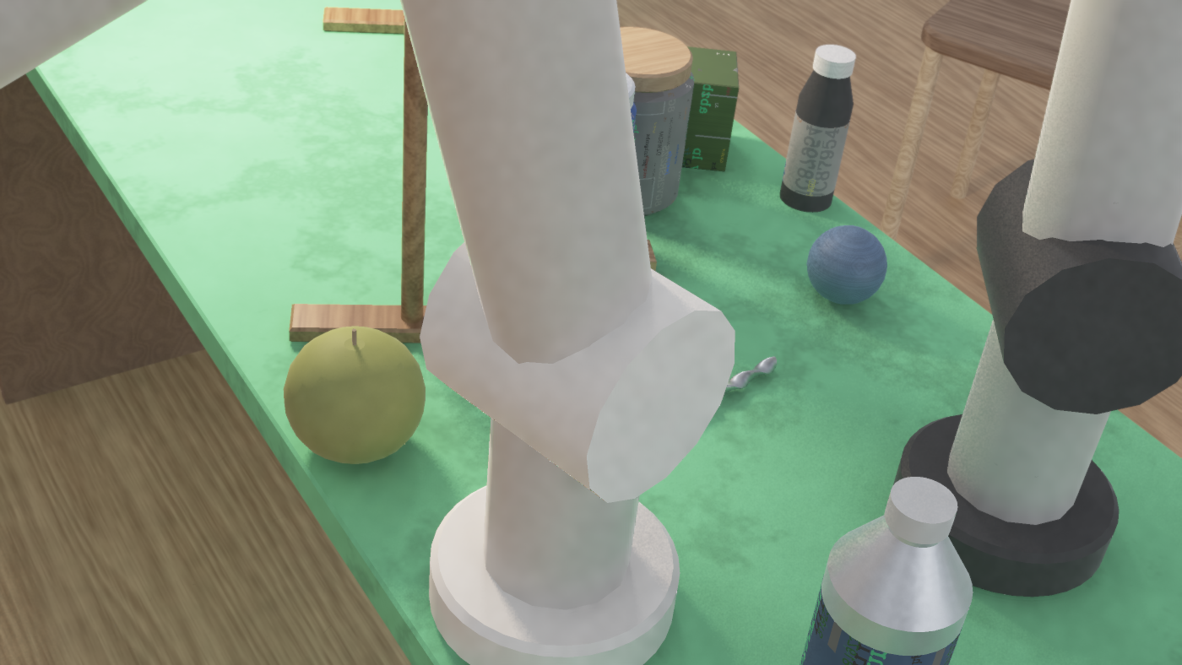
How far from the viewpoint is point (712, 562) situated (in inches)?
32.63

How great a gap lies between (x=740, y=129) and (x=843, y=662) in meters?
0.654

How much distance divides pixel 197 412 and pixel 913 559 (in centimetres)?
148.3

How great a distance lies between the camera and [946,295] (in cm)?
106.7

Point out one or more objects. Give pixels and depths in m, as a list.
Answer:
- ball (847, 264): 1.008 m

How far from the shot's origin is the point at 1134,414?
2.145 metres

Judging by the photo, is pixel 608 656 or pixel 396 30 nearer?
pixel 608 656

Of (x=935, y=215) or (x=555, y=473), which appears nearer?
(x=555, y=473)

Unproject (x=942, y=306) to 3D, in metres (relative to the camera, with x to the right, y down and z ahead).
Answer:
(0.257, -0.019, 1.055)

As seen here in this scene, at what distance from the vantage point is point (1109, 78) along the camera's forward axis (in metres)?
0.666

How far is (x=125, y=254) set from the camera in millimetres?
1913

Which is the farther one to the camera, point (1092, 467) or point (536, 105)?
point (1092, 467)

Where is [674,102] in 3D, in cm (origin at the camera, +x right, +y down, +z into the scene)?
(6.1, -16.8, 105.7)

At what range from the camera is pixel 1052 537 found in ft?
2.688

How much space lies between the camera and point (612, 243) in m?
0.595

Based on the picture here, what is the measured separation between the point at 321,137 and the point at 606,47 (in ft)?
2.217

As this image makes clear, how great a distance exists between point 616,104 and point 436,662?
0.340 metres

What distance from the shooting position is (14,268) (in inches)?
72.29
